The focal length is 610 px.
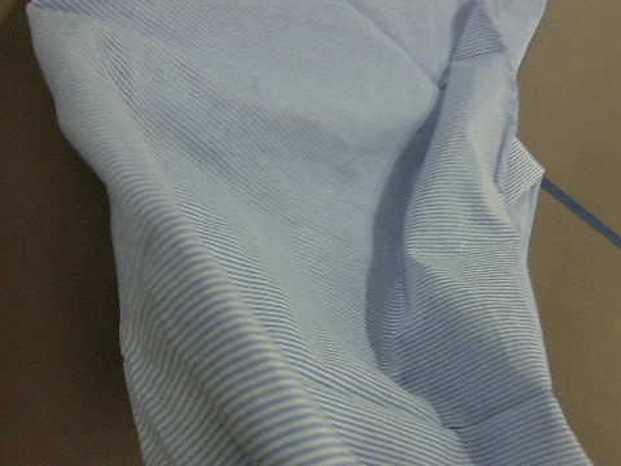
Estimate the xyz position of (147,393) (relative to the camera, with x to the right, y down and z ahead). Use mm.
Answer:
(-52, 51, 194)

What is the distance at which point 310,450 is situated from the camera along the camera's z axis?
0.533 feet

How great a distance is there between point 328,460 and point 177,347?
0.059 m

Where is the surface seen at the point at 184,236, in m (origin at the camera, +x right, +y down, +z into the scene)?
(-0.041, 0.001, 0.200)

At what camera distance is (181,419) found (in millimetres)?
183

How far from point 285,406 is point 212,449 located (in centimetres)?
2.6

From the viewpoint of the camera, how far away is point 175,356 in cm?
18.8

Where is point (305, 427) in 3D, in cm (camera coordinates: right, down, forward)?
(-0.1, 5.4, 16.6)

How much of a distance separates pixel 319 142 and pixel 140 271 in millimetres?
112

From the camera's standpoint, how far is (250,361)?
0.178 meters

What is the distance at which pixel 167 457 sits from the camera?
0.184m

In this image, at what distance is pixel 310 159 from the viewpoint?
27.7 cm

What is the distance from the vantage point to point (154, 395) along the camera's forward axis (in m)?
0.191

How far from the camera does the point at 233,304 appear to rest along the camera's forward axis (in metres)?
0.188

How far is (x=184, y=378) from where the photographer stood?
0.605 feet

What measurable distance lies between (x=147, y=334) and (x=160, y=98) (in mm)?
95

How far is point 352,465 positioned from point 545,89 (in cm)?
35.3

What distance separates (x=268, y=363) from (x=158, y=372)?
39 millimetres
